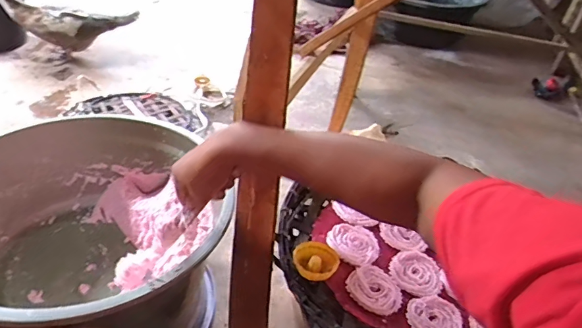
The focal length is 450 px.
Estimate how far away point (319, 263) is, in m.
0.60
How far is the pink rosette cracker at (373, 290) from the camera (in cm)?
59.9
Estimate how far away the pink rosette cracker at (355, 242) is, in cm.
66.1
